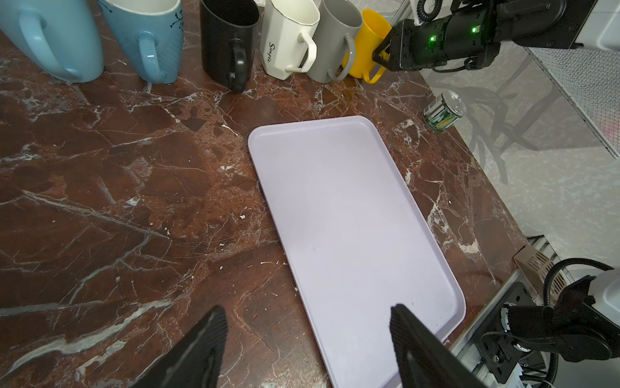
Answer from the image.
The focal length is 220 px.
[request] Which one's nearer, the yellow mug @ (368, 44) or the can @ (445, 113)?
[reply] The yellow mug.
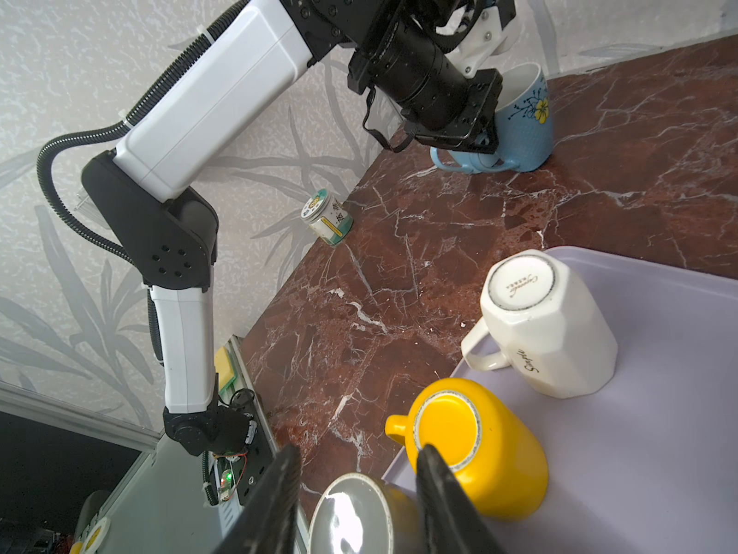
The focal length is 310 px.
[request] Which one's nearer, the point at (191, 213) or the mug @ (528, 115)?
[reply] The point at (191, 213).
